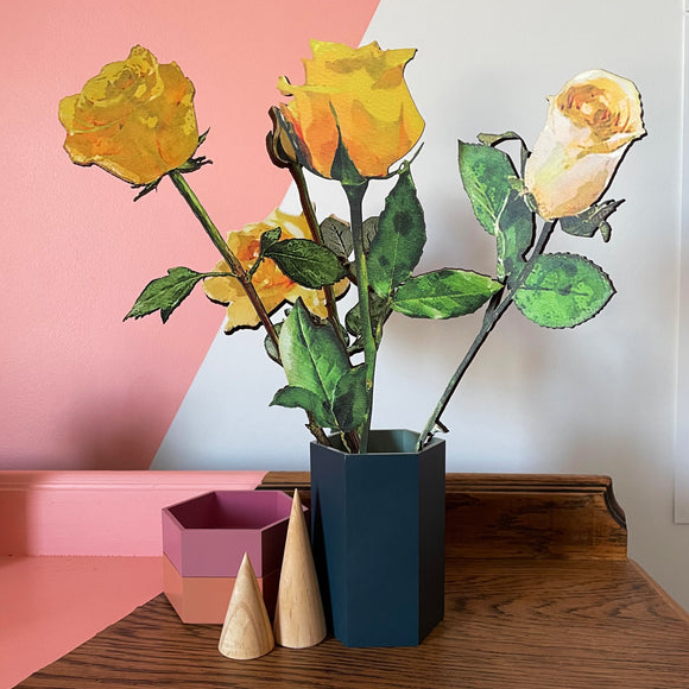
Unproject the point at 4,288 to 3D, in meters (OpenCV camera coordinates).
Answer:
(-0.48, -0.08, 1.01)

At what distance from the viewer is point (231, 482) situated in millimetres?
895

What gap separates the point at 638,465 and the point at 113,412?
737mm

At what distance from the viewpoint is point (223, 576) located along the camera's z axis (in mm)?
646

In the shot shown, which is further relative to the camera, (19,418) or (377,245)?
(19,418)

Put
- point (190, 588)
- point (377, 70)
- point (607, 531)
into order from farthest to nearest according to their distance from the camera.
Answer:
point (607, 531) → point (190, 588) → point (377, 70)

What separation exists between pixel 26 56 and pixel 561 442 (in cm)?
91

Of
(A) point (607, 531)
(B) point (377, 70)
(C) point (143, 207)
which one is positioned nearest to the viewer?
(B) point (377, 70)

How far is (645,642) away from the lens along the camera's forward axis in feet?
1.99

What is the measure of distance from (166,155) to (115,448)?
1.82ft

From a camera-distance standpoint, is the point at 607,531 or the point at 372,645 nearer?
the point at 372,645

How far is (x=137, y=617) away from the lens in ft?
2.21

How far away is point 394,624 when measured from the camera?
603mm

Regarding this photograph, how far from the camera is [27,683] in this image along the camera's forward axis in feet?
1.84

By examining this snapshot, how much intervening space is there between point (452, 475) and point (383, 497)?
0.29 meters

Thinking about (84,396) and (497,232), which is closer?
(497,232)

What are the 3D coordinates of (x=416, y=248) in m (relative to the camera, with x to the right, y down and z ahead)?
(0.06, -0.08, 0.60)

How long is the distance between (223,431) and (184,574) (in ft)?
1.22

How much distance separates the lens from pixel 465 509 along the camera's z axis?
0.83 meters

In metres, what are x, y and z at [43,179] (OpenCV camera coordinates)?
(-0.42, -0.23, 1.00)

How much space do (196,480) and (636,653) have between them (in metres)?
0.53

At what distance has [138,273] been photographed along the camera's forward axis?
996 millimetres

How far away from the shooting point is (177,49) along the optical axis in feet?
3.21
